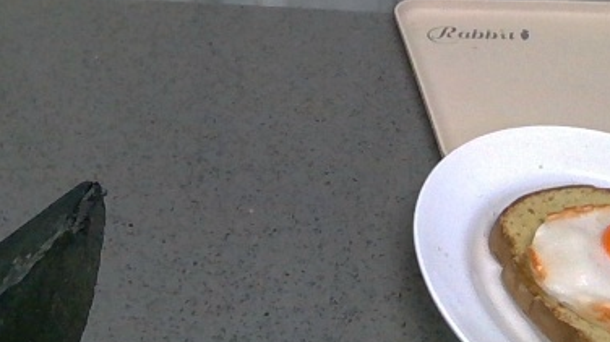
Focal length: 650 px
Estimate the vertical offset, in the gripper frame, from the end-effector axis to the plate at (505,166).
19.0 cm down
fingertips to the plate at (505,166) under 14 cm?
nope
